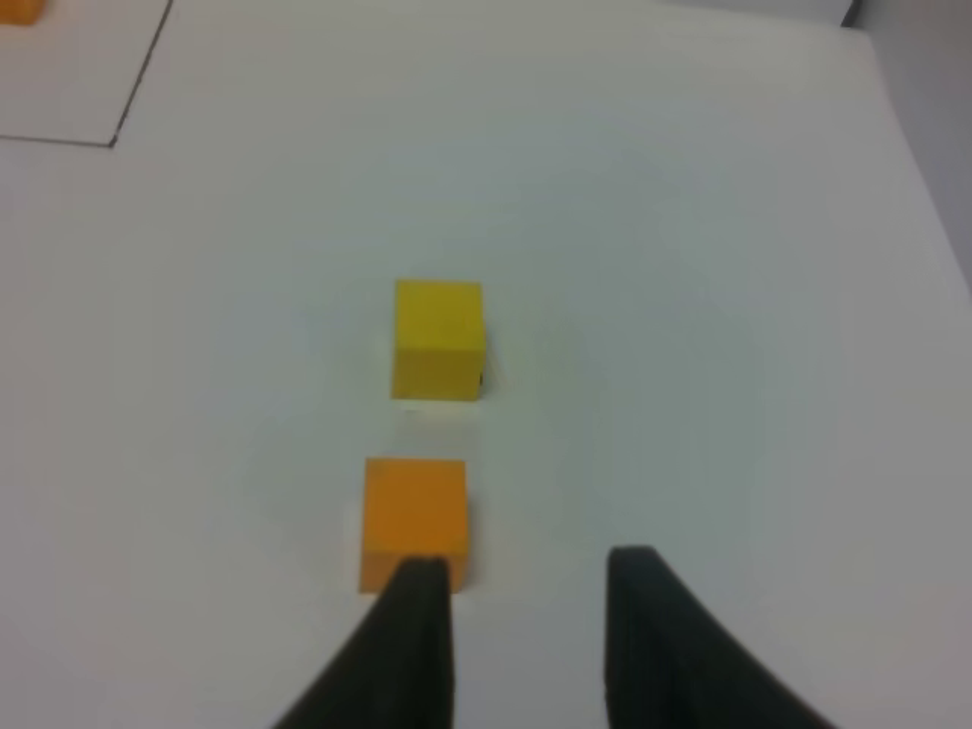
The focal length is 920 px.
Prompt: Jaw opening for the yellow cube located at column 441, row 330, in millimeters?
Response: The yellow cube located at column 441, row 330: about 39mm.

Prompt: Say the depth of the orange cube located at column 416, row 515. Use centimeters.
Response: Roughly 35.4cm from the viewpoint.

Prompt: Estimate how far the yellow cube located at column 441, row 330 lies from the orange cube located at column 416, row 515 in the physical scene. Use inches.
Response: Best guess: 3.6in.

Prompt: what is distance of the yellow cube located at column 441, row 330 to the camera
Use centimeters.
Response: Somewhere near 40.7cm.

